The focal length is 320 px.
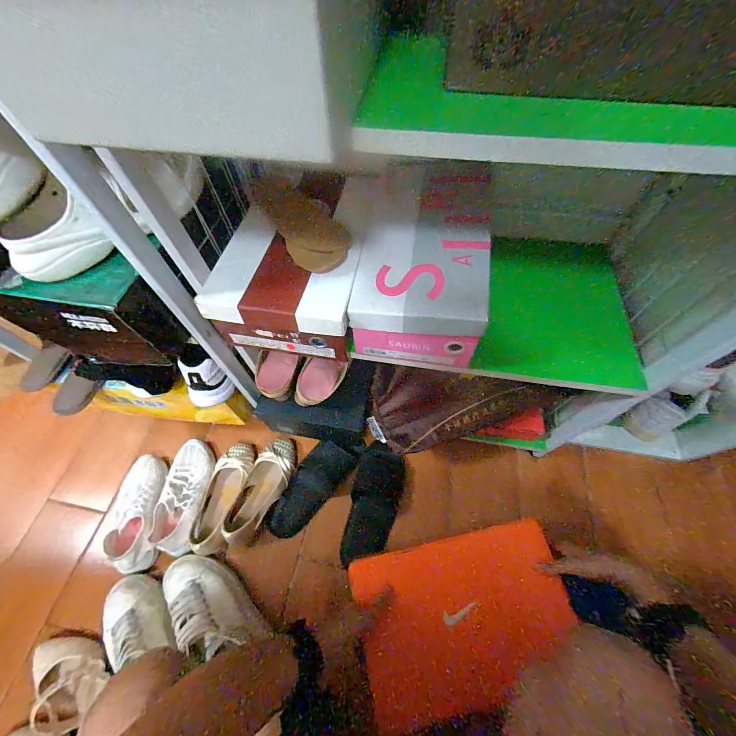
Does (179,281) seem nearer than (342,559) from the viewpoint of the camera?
Yes

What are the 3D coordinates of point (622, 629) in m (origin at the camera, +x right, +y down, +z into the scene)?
(0.342, 0.351, 0.426)

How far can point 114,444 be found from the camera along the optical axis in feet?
2.561

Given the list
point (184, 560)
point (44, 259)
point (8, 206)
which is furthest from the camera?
point (184, 560)

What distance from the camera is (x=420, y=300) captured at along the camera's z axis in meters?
0.379

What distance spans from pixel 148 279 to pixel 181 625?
562 mm

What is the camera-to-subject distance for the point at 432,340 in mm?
414

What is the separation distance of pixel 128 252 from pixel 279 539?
60.5 cm

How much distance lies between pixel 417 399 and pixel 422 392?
18 mm

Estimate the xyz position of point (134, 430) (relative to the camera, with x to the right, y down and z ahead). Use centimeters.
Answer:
(-57.9, 15.4, 78.3)

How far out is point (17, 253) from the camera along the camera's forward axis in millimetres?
355

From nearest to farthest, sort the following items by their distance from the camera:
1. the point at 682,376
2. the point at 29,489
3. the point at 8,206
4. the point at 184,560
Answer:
the point at 8,206 → the point at 682,376 → the point at 184,560 → the point at 29,489

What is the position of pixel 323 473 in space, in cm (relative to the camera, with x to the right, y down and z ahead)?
(-10.2, 24.1, 72.3)

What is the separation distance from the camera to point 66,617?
602mm

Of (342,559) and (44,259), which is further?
(342,559)

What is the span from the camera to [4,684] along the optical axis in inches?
24.20

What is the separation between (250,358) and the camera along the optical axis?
1.838ft

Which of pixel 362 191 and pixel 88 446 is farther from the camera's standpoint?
pixel 88 446

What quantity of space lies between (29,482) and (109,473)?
0.185 metres

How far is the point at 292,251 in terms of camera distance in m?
0.433

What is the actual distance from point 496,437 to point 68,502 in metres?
1.009

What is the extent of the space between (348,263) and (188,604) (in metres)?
0.646

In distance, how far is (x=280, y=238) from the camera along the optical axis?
1.469 ft
